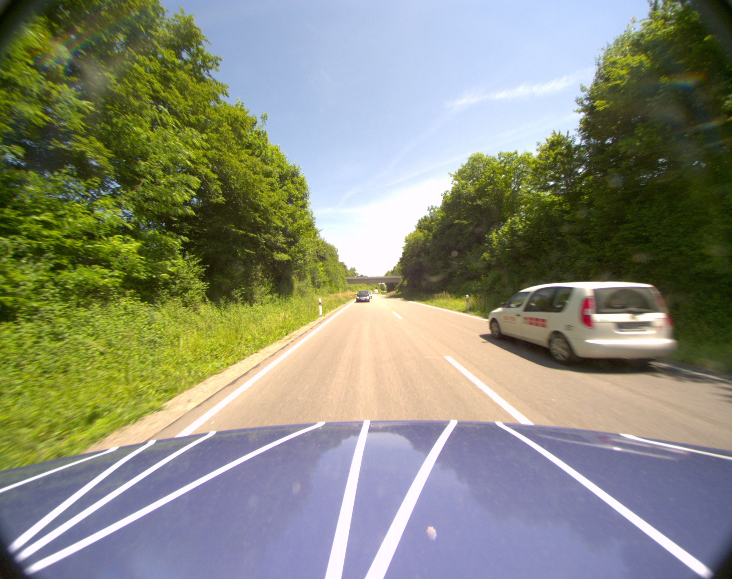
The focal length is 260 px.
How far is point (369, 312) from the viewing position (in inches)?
728

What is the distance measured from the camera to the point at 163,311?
924 cm

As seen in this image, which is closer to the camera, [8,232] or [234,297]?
[8,232]

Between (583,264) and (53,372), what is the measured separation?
1793 centimetres

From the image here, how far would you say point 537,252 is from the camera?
55.2 ft

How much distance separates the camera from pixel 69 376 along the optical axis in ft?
14.6

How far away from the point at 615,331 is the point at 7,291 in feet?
35.8

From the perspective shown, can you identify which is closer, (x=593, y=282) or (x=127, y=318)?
(x=127, y=318)

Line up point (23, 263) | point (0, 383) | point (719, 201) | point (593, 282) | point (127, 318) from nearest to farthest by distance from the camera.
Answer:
point (0, 383) → point (23, 263) → point (127, 318) → point (719, 201) → point (593, 282)

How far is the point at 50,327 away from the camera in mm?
5718

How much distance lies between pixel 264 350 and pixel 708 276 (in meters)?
13.7

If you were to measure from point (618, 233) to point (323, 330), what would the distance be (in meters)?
13.7

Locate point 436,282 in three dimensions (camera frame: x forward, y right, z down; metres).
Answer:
(38.57, 10.37, -1.46)

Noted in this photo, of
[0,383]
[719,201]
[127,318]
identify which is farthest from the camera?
[719,201]

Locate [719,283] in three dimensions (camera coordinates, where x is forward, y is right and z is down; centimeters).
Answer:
(810, 1108, -28)

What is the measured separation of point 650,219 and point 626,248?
138 cm

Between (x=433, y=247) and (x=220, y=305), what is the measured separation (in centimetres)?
3252

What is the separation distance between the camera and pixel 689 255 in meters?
8.28

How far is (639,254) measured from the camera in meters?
10.2

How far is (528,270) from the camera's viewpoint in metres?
16.4

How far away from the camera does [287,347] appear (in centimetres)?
804

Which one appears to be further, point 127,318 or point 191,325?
point 191,325

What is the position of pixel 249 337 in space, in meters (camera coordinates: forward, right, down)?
(9.21, -4.21, 1.63)
